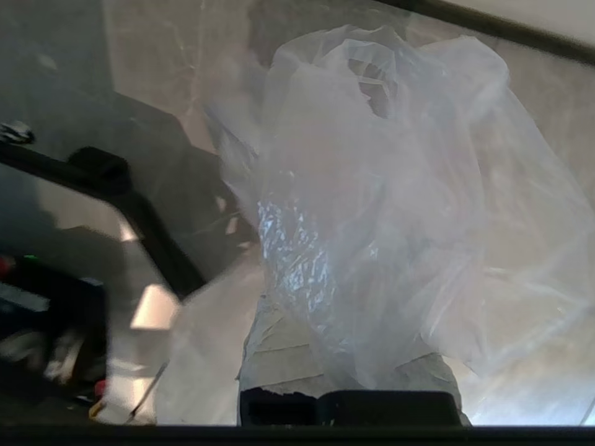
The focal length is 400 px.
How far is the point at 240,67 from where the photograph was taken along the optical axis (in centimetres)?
64.5

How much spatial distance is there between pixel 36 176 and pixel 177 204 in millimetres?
281

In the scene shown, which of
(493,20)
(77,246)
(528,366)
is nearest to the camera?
(77,246)

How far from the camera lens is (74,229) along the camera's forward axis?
446mm

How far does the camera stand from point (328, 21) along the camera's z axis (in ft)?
2.05

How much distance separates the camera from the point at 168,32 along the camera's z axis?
637mm

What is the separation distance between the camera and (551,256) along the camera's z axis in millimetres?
678

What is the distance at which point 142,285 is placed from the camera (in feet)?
1.52

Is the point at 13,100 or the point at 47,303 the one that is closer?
the point at 47,303

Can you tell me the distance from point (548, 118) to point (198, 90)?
57.3 centimetres

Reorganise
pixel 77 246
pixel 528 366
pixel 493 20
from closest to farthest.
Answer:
1. pixel 77 246
2. pixel 493 20
3. pixel 528 366

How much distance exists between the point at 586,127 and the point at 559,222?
0.16 m

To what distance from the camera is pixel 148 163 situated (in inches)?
26.99

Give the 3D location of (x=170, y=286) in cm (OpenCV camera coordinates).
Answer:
(-15.1, 7.5, 47.3)

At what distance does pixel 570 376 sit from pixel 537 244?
27.0 cm

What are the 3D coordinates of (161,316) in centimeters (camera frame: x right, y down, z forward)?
(-16.3, 11.2, 47.6)

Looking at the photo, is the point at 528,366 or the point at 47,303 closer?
the point at 47,303

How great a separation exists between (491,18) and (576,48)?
13.2 cm

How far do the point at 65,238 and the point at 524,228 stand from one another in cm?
66.5

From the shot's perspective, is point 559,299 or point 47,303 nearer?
point 47,303

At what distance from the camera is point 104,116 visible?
0.67m

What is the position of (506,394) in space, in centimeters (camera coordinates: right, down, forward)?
(38.6, 31.7, 74.6)

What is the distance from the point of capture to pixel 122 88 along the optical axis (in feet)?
2.16
